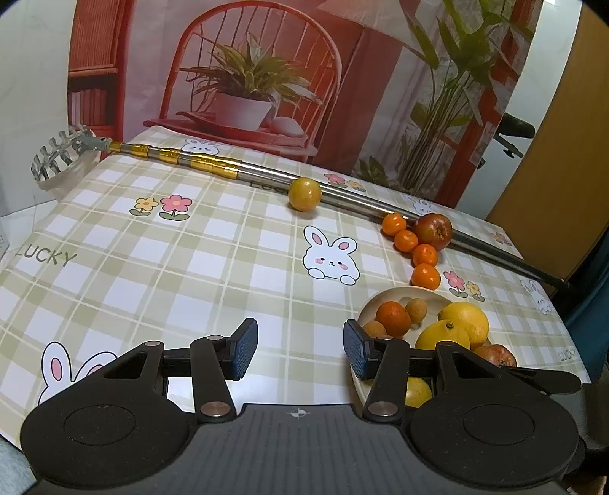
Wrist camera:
Point 265,240 is at a depth of 329 mm.
Checking point 458,245 against point 495,329, the farther from the camera turns out to be point 458,245.
In this photo, of point 356,54 and point 421,136, the one closer to the camera is point 356,54.
The camera is separated from point 472,143 by 690 mm.
The distance from the camera to point 477,199 comes out to 1060 mm.
As the crow flies, point 472,143 to point 477,199 is 465 mm.
